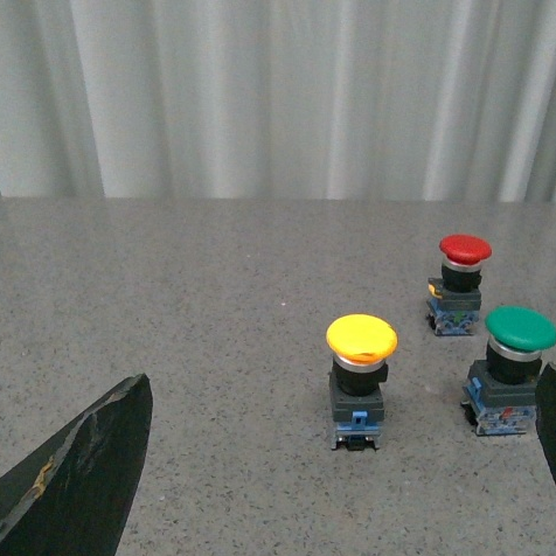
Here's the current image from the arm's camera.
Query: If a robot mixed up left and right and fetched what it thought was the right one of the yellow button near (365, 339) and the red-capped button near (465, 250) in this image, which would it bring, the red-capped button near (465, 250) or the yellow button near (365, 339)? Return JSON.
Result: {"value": "the yellow button"}
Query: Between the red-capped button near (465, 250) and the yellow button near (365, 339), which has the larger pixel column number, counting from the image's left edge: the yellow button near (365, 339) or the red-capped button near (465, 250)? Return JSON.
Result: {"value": "the red-capped button"}
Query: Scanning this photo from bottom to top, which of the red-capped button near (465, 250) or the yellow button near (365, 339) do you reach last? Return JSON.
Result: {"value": "the red-capped button"}
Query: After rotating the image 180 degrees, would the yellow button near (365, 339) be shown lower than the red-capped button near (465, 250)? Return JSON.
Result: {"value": "no"}
